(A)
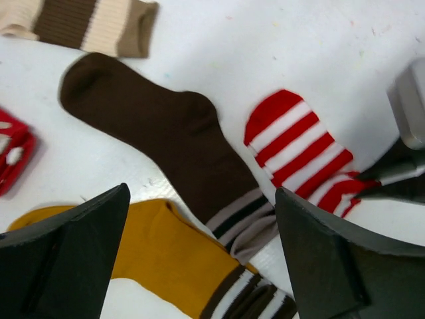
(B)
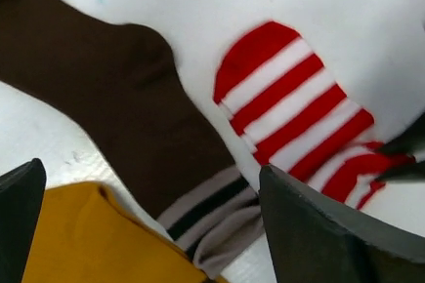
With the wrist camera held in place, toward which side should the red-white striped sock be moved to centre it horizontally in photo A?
left
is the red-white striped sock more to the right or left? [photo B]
right
